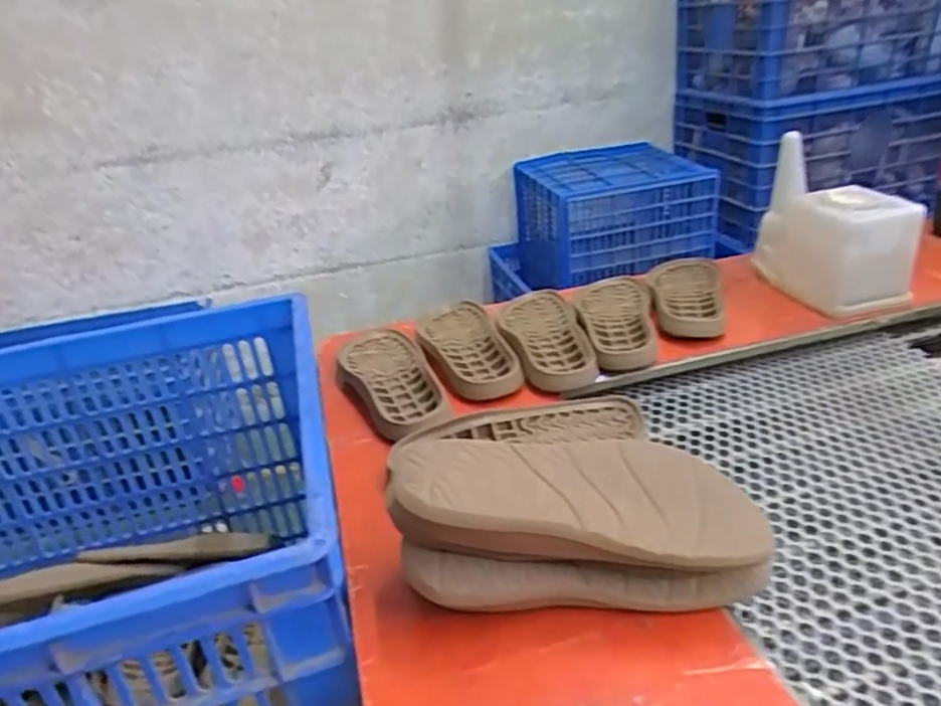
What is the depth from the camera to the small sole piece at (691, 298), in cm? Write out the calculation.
Opposite edges: (686, 258), (686, 338)
Actual span parallel to the image plane ≈ 10.2 cm
Span in the image = 338 − 258 = 80 px
Focal length ≈ 660 px
Depth = focal length × actual span ÷ span in the image = 660 × 10.2 ÷ 80 = 84.1 cm
